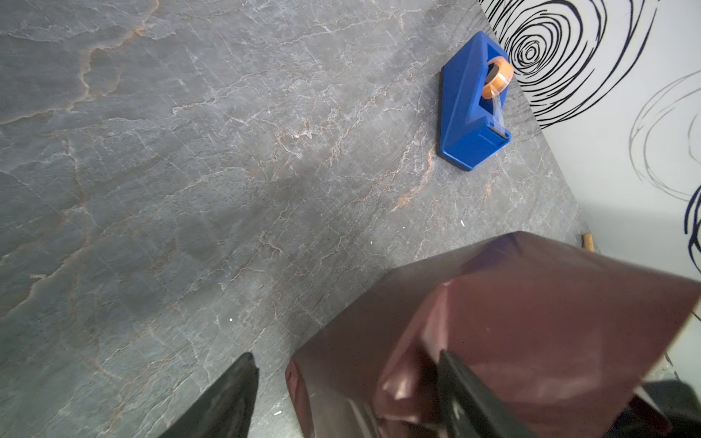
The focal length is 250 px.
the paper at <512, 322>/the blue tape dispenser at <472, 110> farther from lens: the blue tape dispenser
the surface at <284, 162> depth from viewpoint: 23 centimetres
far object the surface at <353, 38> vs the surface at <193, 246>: the surface at <353, 38>
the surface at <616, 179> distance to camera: 48 centimetres
